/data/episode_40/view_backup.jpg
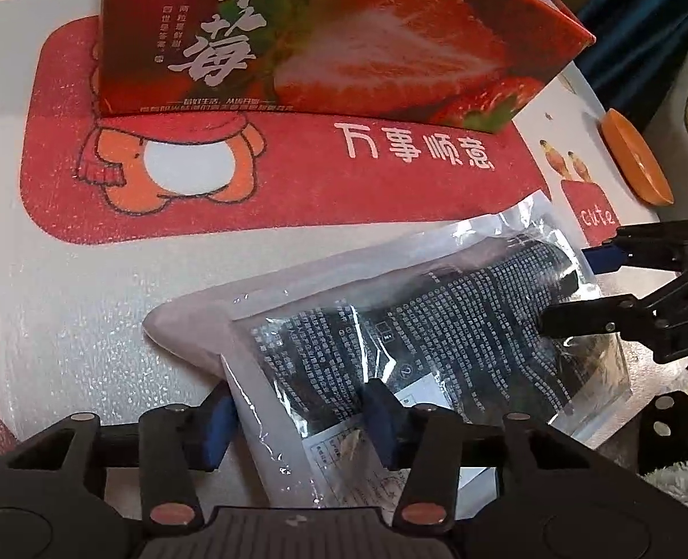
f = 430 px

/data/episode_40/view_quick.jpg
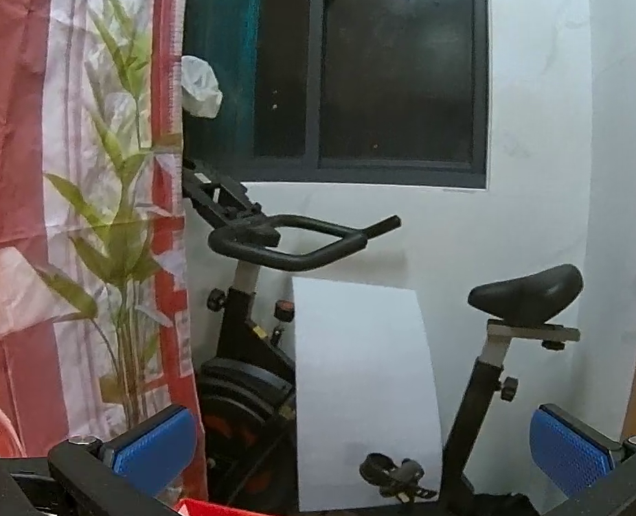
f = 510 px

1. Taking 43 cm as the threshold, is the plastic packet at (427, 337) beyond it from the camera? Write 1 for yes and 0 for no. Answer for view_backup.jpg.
0
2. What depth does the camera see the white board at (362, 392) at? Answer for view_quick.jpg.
The camera is 113.4 cm from the white board at (362, 392).
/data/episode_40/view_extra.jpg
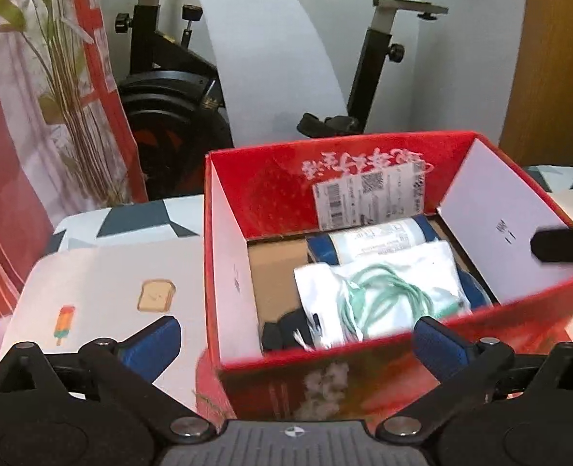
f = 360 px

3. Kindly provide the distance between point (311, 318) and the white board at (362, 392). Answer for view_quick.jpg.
Just about 20.5 cm.
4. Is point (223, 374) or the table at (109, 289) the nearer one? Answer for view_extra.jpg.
It's point (223, 374).
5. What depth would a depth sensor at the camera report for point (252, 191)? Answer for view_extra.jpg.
It's about 37.7 cm away.
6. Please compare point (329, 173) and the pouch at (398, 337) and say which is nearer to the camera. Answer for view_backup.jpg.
It's the pouch at (398, 337).
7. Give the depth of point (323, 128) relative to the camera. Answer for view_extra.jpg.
Around 77.3 cm.
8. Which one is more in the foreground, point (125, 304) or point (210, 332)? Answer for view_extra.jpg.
Point (210, 332) is closer.
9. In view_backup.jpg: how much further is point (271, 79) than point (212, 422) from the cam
Around 10.0 cm deeper.
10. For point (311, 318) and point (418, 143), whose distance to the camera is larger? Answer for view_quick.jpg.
Point (418, 143), it's more distant.
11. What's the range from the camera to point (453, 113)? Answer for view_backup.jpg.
It's about 29.7 cm away.
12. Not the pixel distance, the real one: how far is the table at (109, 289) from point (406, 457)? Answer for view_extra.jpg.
Roughly 40.9 cm in a straight line.
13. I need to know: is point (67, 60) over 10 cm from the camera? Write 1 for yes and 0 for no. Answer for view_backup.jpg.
1
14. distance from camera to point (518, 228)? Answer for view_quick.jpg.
Its depth is about 126.7 cm.
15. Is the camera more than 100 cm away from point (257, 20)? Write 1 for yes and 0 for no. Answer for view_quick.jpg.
1
